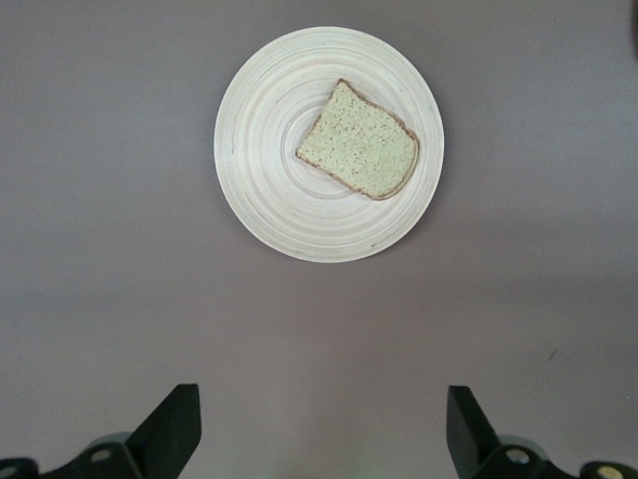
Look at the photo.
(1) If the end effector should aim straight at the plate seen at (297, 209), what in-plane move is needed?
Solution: left 6.4 centimeters, then up 8.3 centimeters
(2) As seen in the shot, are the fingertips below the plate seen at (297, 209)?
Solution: yes
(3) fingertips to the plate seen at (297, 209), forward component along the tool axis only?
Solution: roughly 43.2 centimeters
